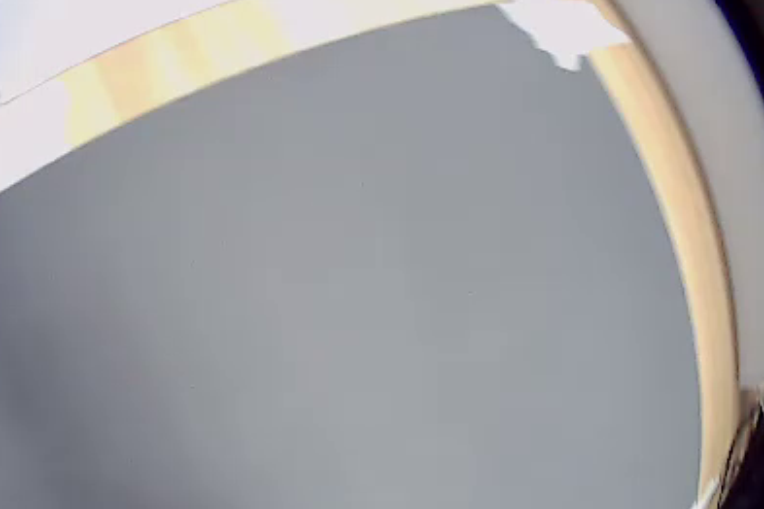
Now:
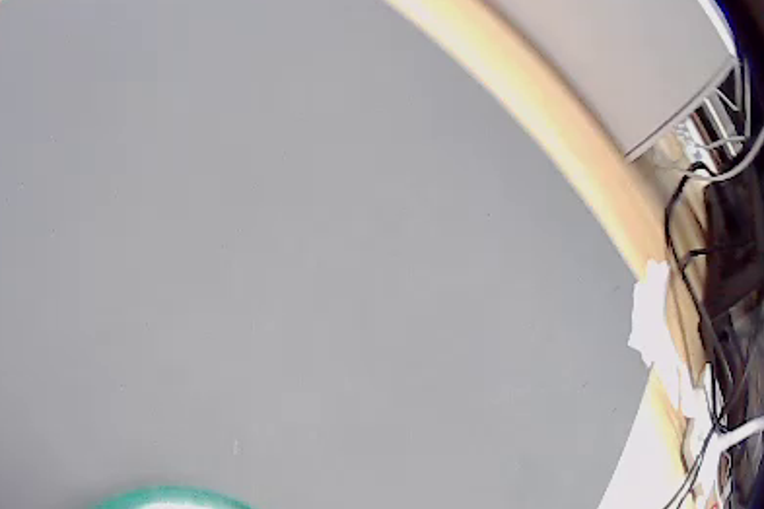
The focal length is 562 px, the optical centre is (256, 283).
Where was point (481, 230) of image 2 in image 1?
[642, 483]
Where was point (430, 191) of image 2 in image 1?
[632, 452]
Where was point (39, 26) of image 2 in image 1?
[350, 134]
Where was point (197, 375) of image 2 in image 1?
out of view
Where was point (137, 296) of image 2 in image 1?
out of view
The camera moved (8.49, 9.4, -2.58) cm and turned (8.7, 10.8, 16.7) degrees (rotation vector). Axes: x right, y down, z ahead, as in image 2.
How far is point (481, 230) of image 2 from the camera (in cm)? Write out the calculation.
Match in image 1: (642, 483)
Lens distortion: too large to triangulate
Depth by eye ≈ 21.6 cm
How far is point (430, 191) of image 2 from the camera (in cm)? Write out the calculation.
Match in image 1: (632, 452)
Lens distortion: too large to triangulate
Depth by eye ≈ 21.6 cm
